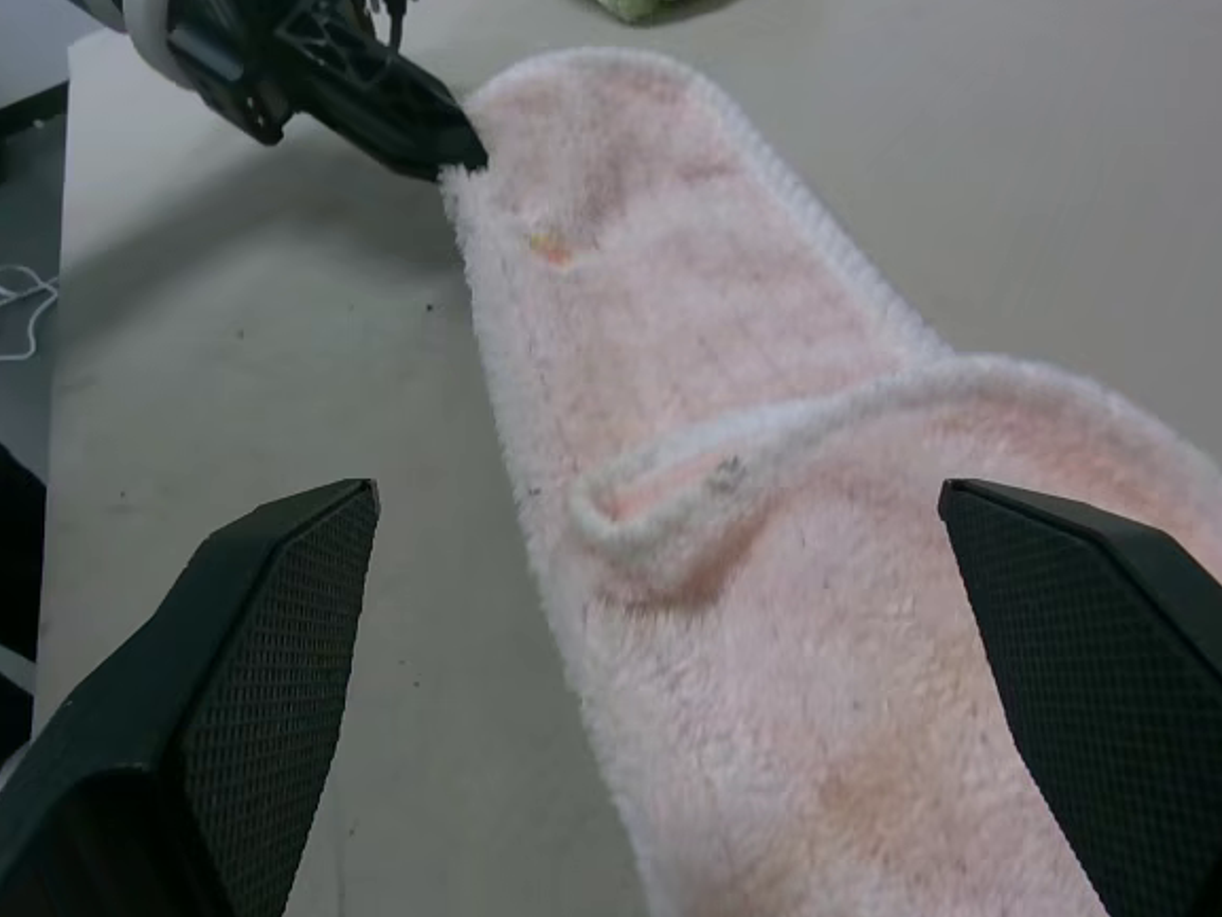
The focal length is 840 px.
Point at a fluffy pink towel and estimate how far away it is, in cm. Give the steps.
Pixel: (735, 424)
Edge pixels: (530, 556), (1145, 417)
Span in pixels = sqrt((1145 - 530)^2 + (556 - 417)^2) = 631 px
Real span: about 13.1 cm
Depth = focal length * real span / span in pixels = 840 * 13.1 / 631 = 17.4 cm
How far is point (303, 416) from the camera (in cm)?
24.9
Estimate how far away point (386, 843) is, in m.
0.165
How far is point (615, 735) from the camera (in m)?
0.164
